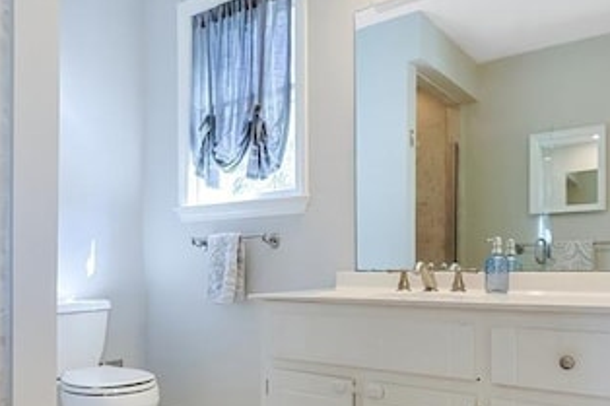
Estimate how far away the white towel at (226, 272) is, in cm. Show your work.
Endpoints: (225, 233), (227, 303)
Actual size: about 32.7 cm
Size in pixels = sqrt((227 - 225)^2 + (303 - 233)^2) = 70 px
Focal length: about 570 px
Distance = focal length * actual size / size in pixels = 570 * 32.7 / 70 = 266.3 cm
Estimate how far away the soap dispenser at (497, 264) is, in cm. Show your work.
Endpoints: (497, 235), (497, 293)
Actual size: about 19.0 cm
Size in pixels = 293 - 235 = 58 px
Distance = focal length * actual size / size in pixels = 570 * 19.0 / 58 = 186.7 cm
